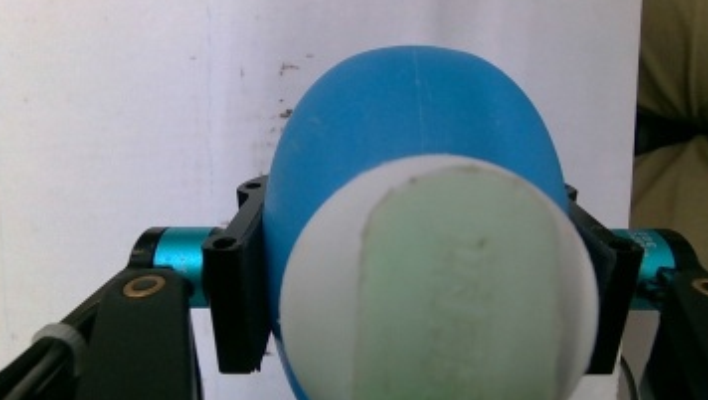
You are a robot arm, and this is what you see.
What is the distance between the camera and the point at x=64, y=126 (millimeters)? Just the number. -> 339
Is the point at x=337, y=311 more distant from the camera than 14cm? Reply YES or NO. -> NO
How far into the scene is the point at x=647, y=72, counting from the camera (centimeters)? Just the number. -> 41.4
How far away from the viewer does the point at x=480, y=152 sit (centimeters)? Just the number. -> 7.9
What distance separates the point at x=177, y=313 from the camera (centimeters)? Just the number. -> 6.8
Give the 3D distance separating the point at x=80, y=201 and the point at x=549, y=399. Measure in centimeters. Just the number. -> 37.3
